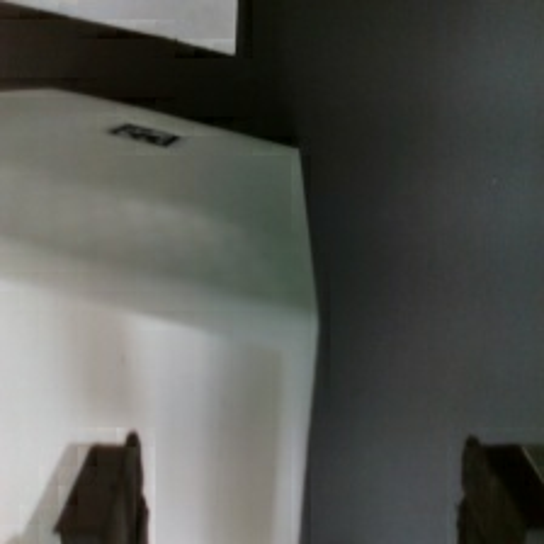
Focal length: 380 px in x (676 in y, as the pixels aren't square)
Question: Tell me the distance from the viewpoint to the spot at <353, 404>.
Answer: approximately 7.8 inches

Question: Tell me the distance from the viewpoint to the spot at <316, 74>.
Answer: approximately 6.9 inches

Question: Tell me the distance from the viewpoint to the spot at <57, 25>.
Answer: approximately 6.9 inches

Question: Tell me the distance from the viewpoint to the spot at <261, 93>.
Answer: approximately 7.0 inches

Question: Tell me the distance from the viewpoint to the spot at <329, 74>.
Answer: approximately 6.9 inches

Question: Tell me the distance from the viewpoint to the spot at <321, 508>.
Answer: approximately 8.2 inches

Question: The spot at <222, 32>: less than 10 inches from camera? (Y/N)
Answer: Y

Question: I want to know how far the spot at <316, 74> is from the spot at <57, 25>.
Answer: approximately 4.7 inches

